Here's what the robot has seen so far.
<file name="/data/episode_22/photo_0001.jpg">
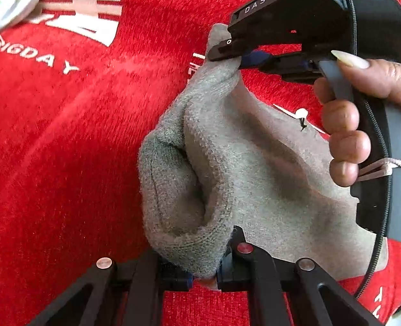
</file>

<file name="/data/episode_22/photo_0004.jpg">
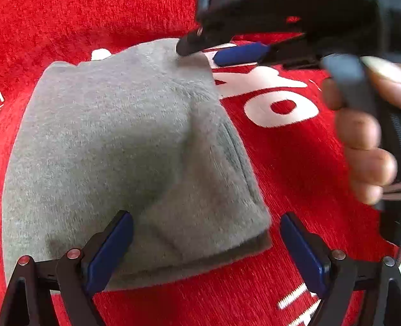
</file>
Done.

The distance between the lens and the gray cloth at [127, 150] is 0.14 m.
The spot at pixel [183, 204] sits 0.14 m from the camera.
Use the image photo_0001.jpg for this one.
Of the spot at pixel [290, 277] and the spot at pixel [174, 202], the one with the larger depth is the spot at pixel [174, 202].
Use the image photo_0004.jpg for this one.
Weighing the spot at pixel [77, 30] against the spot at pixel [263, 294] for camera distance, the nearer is the spot at pixel [263, 294].
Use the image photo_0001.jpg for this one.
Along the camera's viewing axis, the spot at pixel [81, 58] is 0.24 m out.
